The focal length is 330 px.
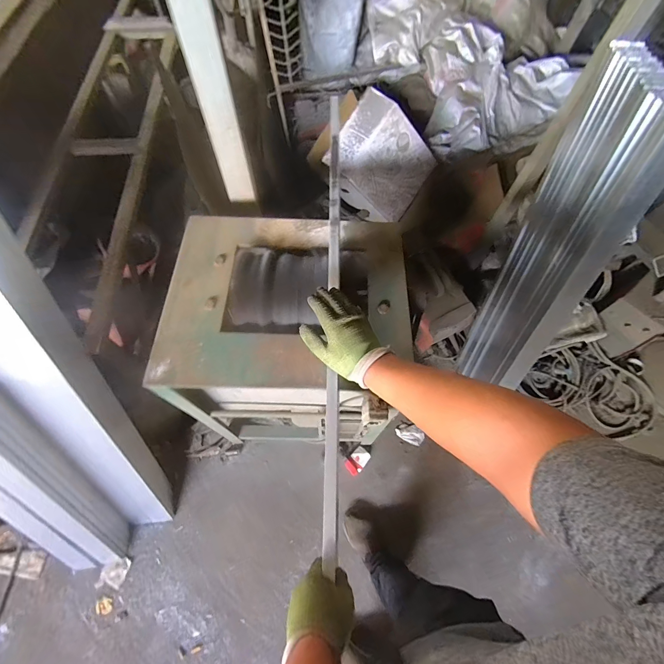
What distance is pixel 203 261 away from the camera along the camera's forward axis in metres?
0.813

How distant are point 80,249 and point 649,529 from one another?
1.506m

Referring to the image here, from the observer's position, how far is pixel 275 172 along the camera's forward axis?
1.701m

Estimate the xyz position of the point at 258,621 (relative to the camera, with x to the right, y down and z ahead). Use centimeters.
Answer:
(-24.1, 94.3, 106.2)

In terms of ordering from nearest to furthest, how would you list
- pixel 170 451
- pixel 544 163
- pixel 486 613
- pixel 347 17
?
1. pixel 486 613
2. pixel 544 163
3. pixel 170 451
4. pixel 347 17

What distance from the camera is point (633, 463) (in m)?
0.249

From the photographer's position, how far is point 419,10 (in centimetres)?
150.6

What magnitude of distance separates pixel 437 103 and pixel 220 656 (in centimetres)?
242.5

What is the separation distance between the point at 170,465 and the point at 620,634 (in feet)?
4.256

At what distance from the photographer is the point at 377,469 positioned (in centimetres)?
129.7

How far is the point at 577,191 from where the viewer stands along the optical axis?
0.827 meters

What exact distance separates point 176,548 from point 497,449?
1.244 metres

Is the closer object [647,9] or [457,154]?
[647,9]

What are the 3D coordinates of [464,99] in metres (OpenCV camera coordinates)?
(0.625, -1.101, 1.542)

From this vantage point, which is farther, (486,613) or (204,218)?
(204,218)

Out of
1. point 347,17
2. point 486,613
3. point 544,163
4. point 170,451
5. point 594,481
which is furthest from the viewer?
point 347,17

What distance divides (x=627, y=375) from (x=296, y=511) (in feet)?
4.863

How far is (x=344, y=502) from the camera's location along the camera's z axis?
1236mm

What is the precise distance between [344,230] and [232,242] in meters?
0.297

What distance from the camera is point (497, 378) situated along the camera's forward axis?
1.306 meters

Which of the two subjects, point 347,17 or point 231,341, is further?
point 347,17

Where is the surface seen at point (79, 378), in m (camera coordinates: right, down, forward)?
(-0.613, 0.112, 0.791)

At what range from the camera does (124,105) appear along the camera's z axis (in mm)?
1546
